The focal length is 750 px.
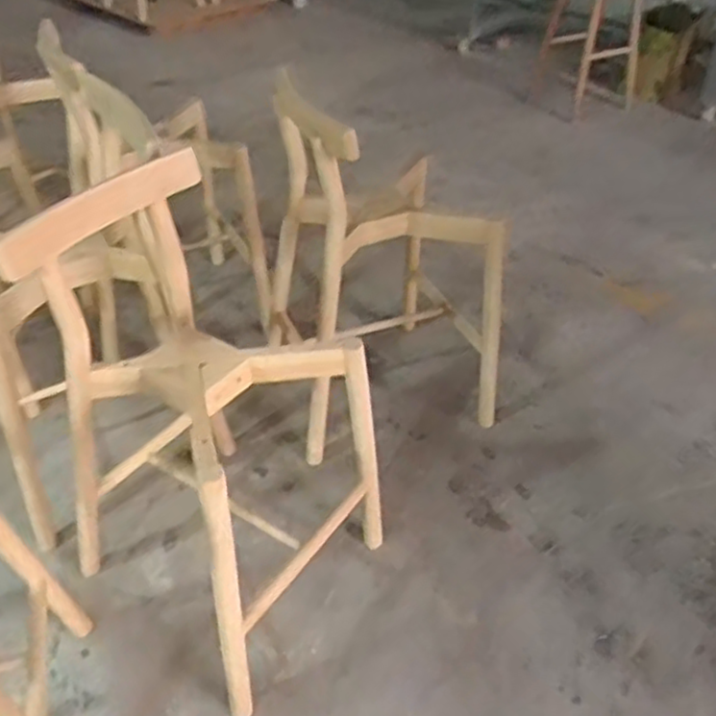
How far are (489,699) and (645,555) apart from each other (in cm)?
52.5

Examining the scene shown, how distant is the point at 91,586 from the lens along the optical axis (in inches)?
61.37

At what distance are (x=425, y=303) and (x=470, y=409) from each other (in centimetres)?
34.1

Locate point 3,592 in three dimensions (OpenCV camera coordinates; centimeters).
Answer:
(-74.4, 49.2, 155.3)

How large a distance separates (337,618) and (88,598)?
1.703ft

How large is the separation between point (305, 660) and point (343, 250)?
820 millimetres

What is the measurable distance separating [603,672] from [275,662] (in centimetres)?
63.4

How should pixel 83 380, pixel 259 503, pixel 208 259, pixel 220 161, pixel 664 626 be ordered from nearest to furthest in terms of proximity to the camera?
pixel 83 380 < pixel 664 626 < pixel 259 503 < pixel 220 161 < pixel 208 259

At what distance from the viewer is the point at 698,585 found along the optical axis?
167.7 centimetres

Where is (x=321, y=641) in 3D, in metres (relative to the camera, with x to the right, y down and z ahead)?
(-0.073, 0.565, 1.491)

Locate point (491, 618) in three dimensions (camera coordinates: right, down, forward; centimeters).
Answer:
(27.6, 53.9, 155.5)

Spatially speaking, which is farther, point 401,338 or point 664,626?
point 401,338

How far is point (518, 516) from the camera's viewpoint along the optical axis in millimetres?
1769

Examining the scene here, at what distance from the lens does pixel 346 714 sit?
137.9 centimetres

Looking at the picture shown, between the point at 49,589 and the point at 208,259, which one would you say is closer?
the point at 49,589

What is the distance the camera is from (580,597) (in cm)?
159.1

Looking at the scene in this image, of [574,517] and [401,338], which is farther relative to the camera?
[401,338]

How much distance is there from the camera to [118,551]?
1.636 m

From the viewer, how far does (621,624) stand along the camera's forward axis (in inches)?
60.90

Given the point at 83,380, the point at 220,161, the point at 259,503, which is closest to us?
the point at 83,380

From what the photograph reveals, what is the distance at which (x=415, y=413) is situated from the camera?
1957 mm

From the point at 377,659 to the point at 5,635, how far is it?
2.532 ft

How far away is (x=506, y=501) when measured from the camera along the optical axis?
71.55 inches
